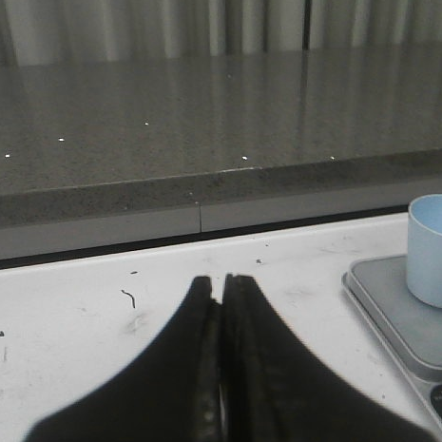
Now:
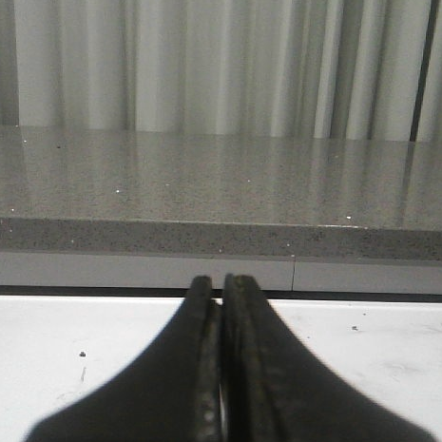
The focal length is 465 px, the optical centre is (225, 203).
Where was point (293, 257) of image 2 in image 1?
[197, 203]
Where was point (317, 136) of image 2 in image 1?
[214, 53]
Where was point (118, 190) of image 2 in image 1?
[8, 154]
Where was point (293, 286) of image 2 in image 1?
[201, 228]
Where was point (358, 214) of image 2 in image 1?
[254, 152]
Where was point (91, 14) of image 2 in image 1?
out of view
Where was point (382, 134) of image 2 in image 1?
[277, 43]
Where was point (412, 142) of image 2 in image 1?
[304, 50]
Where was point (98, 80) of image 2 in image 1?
out of view
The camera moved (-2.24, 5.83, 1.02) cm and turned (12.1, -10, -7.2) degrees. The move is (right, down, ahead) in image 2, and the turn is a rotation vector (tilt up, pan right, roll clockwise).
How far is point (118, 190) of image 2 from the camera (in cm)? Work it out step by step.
In image 1: (8, 154)
Lens distortion: small
Corrected for the turn = (8, 154) rotated by (-12.1, 10, 7.2) degrees = (102, 232)
Parallax in y = 232 - 190 = 42 px
Pixels from centre = 232 - 203 = 29 px
Depth = (focal length · move down - pixels from centre · move ahead) / parallax = (465 · 5.83 - 29 · 1.02) / 42 = (2710.95 - 29.58) / 42 = 2681.37 / 42 = 63.8 cm
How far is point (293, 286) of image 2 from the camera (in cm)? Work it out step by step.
In image 1: (201, 228)
Lens distortion: small
Corrected for the turn = (201, 228) rotated by (-12.1, 10, 7.2) degrees = (274, 331)
Parallax in y = 331 - 286 = 45 px
Pixels from centre = 331 - 203 = 128 px
Depth = (focal length · move down - pixels from centre · move ahead) / parallax = (465 · 5.83 - 128 · 1.02) / 45 = (2710.95 - 130.56) / 45 = 2580.39 / 45 = 57.3 cm
